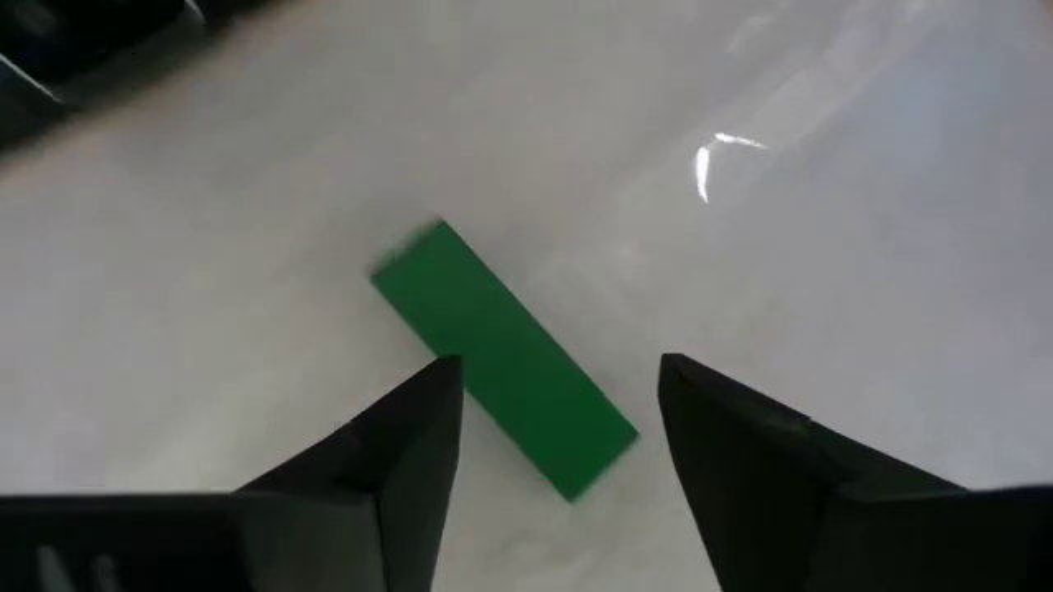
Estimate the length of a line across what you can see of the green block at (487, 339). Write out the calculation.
True span ~ 7.2 cm
Edges: (403, 247), (604, 468)
Apparent span = sqrt((604 - 403)**2 + (468 - 247)**2) = 299 px
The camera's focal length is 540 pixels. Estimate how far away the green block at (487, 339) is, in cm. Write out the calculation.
Depth = focal length * true span / apparent span = 540 * 7.2 / 299 = 13.0 cm
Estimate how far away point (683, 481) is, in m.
0.097
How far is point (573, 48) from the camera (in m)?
0.163
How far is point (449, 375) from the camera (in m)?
0.093
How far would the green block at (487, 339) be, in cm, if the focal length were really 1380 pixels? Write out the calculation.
Depth = focal length * true span / apparent span = 1380 * 7.2 / 299 = 33.2 cm
